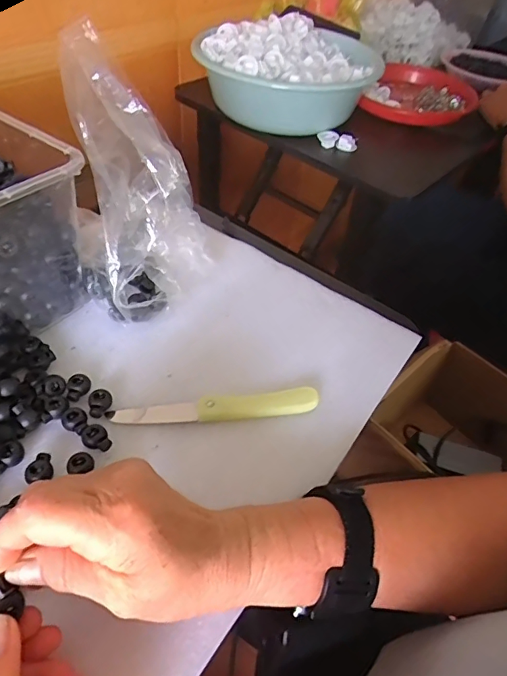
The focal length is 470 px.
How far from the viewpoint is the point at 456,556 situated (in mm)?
292

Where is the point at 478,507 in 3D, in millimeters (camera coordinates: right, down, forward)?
(146, 110, 302)

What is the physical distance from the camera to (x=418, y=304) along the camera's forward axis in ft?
3.262

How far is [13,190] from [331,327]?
0.284m

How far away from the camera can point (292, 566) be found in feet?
0.872

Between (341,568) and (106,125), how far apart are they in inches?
13.98

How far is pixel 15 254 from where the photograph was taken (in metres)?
0.352

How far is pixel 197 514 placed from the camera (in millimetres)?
261

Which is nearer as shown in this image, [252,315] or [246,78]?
[252,315]

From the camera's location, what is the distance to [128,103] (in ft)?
1.201

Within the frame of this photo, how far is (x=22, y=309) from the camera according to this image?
0.389 metres

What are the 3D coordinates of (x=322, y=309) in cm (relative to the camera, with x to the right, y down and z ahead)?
(6.9, -2.8, 46.4)

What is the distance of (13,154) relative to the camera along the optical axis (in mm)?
425

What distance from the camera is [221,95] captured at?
0.731 metres

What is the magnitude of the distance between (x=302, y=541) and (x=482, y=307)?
2.356ft

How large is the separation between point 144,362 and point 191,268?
0.371 feet

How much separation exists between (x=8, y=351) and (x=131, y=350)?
9.6cm

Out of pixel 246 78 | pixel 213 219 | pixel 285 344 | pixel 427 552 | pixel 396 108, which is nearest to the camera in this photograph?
pixel 427 552

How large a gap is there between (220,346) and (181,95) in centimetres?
60.0

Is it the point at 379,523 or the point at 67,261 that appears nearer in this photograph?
the point at 379,523

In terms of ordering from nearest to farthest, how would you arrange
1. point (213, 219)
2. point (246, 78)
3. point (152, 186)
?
point (152, 186) < point (213, 219) < point (246, 78)

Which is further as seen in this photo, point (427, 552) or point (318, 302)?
point (318, 302)

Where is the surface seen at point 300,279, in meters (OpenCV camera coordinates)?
(0.049, -0.062, 0.490)
